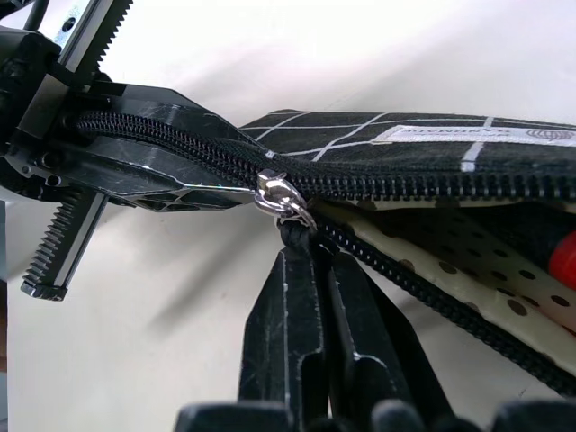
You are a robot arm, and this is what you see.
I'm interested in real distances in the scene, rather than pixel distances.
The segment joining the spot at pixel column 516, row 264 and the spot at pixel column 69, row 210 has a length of 13.7 centimetres.
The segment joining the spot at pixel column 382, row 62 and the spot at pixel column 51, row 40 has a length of 16.4 centimetres.
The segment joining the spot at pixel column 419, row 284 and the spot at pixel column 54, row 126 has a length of 11.6 centimetres.
